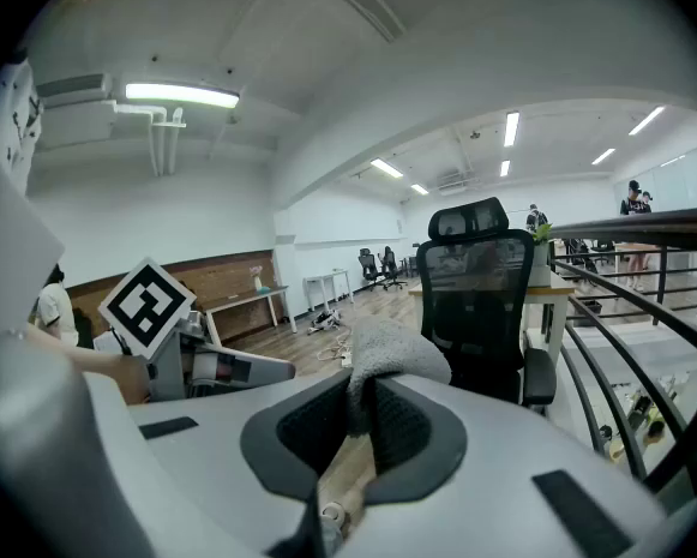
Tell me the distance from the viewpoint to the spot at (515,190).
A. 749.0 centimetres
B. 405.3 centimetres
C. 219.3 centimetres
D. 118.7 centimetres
B.
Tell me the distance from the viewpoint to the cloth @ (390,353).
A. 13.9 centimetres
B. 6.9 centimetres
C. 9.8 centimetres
C.
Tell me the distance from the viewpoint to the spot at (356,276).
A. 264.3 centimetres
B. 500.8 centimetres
B.
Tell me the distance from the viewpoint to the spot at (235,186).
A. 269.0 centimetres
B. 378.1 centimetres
A.
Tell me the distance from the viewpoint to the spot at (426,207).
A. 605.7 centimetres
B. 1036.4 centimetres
A.
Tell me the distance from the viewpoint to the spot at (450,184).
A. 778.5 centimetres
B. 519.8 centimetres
B.
